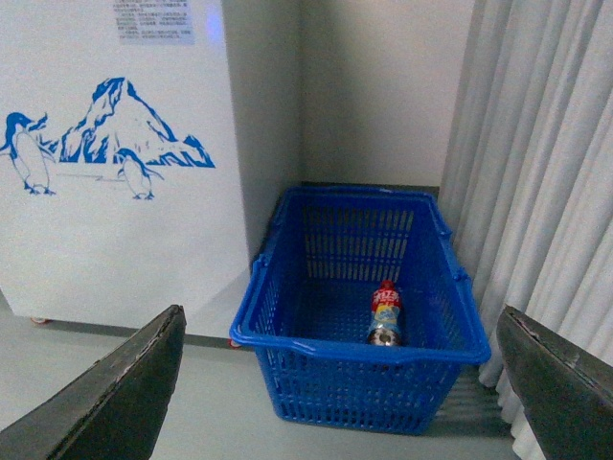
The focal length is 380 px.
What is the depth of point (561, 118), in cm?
47.3
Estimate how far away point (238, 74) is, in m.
0.511
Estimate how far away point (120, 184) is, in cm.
57.8
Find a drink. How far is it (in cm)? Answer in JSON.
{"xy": [386, 306], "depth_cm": 77.9}
